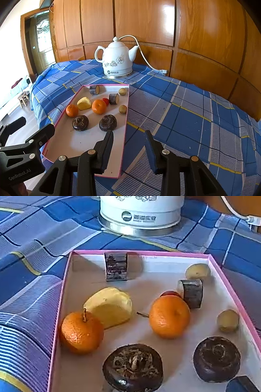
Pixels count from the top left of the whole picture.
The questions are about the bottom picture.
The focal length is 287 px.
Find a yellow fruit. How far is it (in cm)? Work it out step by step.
Pixel: (108, 307)
Opposite edges: (96, 292), (127, 321)
Span in pixels = sqrt((127 - 96)**2 + (321 - 292)**2) = 42 px
Actual span ~ 4.3 cm
Depth = focal length * actual span / span in pixels = 287 * 4.3 / 42 = 29.4 cm
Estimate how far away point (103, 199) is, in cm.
48.1
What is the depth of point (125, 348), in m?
0.24
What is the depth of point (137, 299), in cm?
33.2
